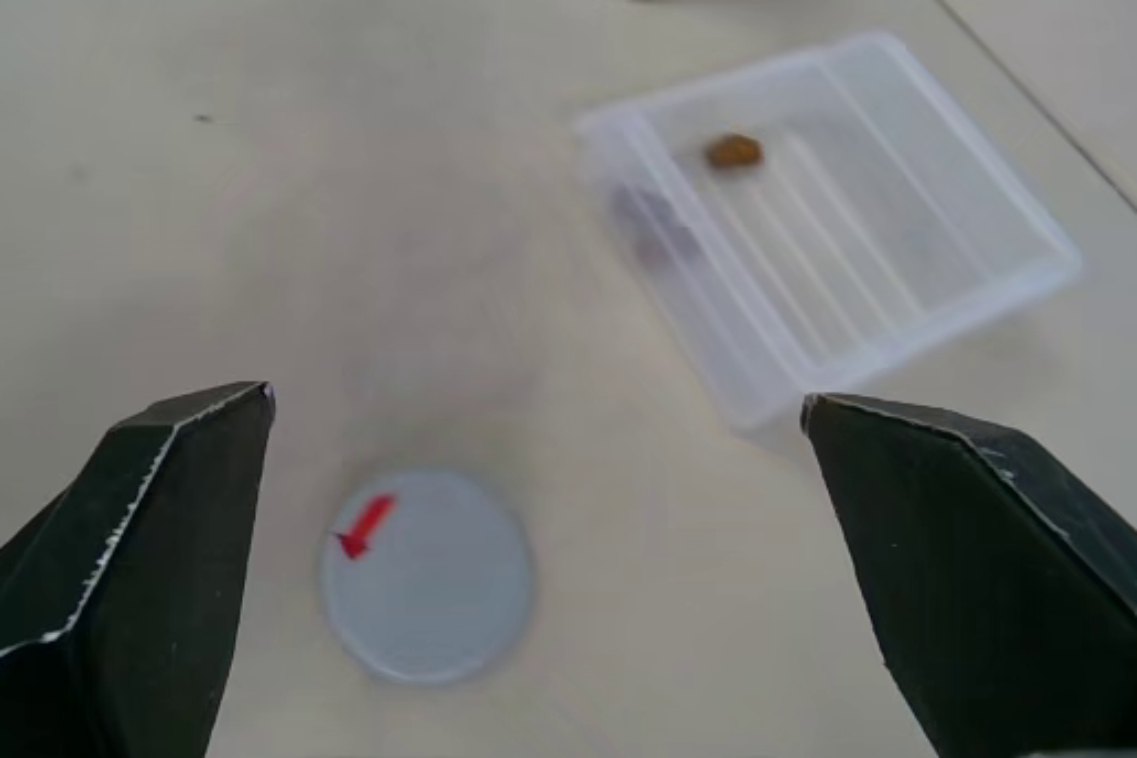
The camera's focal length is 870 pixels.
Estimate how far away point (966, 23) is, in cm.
35.2
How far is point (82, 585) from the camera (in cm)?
6.0
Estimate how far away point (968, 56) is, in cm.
34.2
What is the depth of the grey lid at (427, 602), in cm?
21.0
